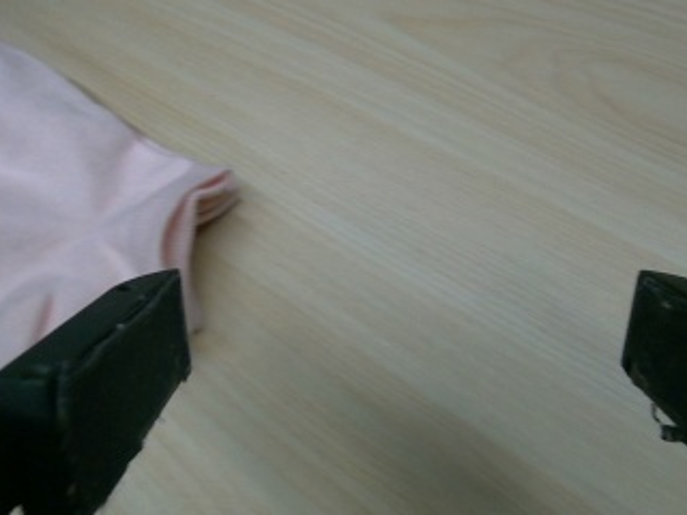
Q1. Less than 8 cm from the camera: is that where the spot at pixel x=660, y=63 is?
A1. No.

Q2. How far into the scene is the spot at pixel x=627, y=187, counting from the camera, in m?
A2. 0.162 m.

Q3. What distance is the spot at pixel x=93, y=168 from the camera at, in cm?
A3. 19.4 cm.

